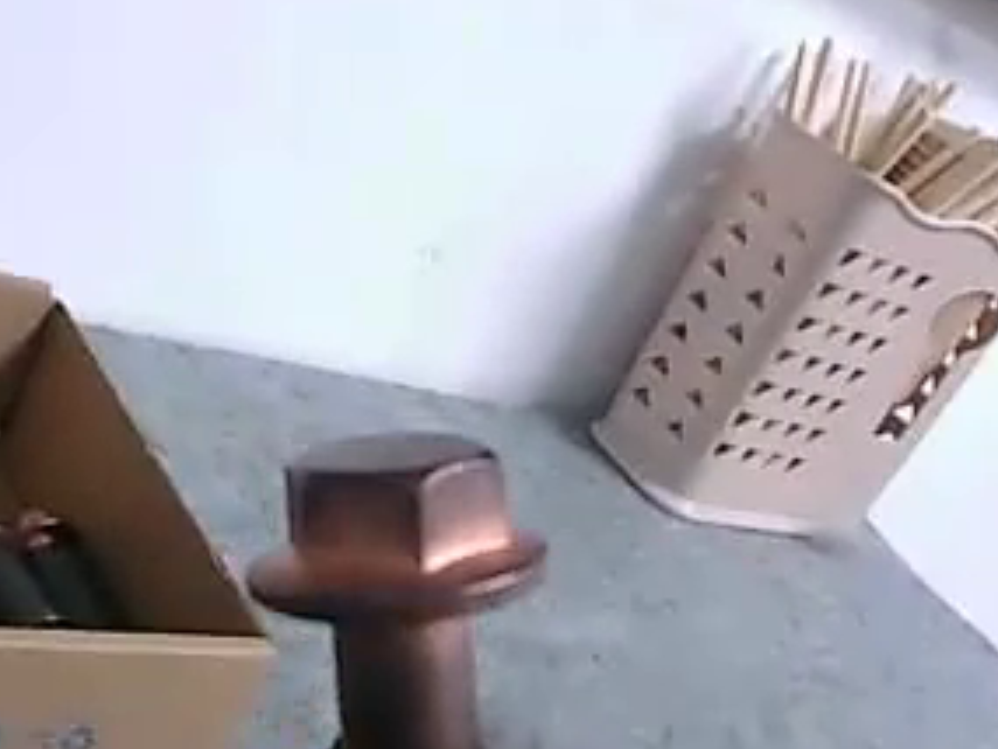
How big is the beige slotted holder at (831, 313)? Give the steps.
Actual size ≈ 15.6 cm
Opposite edges: (723, 523), (899, 201)
Size in the image = √((899 − 723)² + (523 − 201)²) = 367 px
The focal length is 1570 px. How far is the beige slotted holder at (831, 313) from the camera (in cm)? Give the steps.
Depth = focal length × actual size ÷ size in the image = 1570 × 15.6 ÷ 367 = 66.7 cm
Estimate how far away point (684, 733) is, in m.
0.521
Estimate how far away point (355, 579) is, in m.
0.113
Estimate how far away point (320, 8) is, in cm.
52.1
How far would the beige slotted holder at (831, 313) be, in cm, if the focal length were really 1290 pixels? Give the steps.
Depth = focal length × actual size ÷ size in the image = 1290 × 15.6 ÷ 367 = 54.8 cm
